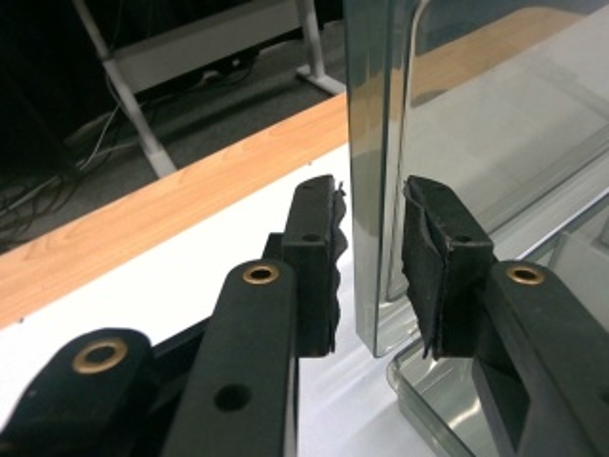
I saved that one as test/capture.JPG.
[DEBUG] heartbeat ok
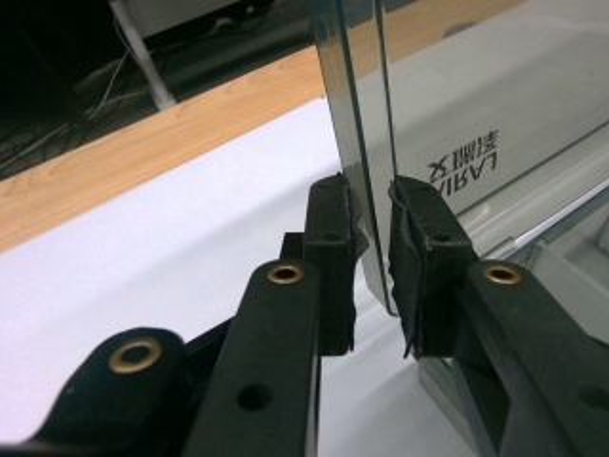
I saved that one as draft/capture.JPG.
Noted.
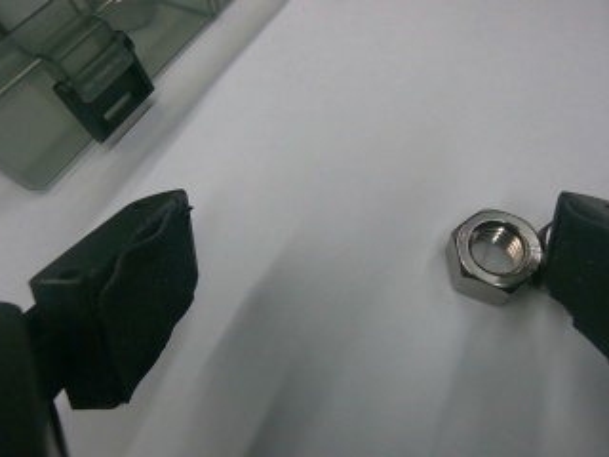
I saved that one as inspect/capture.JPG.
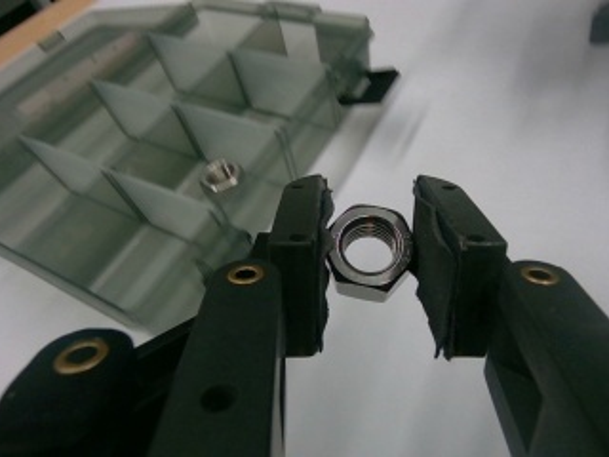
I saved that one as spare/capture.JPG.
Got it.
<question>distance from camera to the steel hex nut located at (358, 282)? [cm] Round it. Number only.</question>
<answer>9</answer>
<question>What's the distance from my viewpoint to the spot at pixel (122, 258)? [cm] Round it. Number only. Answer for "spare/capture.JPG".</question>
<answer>21</answer>
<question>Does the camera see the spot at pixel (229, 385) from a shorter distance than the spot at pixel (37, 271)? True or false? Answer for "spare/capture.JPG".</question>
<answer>true</answer>
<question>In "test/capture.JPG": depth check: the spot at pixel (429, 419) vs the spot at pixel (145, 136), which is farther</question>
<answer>spot at pixel (145, 136)</answer>
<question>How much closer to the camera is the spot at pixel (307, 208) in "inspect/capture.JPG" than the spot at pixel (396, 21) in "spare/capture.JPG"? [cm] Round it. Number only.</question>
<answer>18</answer>
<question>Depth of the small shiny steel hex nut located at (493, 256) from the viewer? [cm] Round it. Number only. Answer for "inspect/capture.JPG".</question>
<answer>11</answer>
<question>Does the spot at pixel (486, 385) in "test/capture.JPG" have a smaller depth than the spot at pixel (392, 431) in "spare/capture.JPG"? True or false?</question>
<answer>true</answer>
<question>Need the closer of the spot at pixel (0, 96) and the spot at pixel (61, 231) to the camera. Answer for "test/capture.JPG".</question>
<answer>spot at pixel (61, 231)</answer>
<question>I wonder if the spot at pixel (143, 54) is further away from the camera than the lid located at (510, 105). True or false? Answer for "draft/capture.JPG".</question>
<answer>true</answer>
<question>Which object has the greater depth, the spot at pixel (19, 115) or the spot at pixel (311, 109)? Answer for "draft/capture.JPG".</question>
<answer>spot at pixel (19, 115)</answer>
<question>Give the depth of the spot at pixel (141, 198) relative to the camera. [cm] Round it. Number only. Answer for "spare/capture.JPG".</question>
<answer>20</answer>
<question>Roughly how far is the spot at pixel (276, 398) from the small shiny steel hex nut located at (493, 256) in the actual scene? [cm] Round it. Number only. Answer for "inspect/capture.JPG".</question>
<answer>7</answer>
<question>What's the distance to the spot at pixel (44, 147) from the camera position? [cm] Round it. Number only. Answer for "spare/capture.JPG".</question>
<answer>21</answer>
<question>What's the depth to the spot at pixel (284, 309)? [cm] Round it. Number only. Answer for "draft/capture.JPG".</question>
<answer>7</answer>
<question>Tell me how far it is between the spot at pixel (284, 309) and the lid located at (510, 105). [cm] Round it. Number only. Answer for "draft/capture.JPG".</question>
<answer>9</answer>
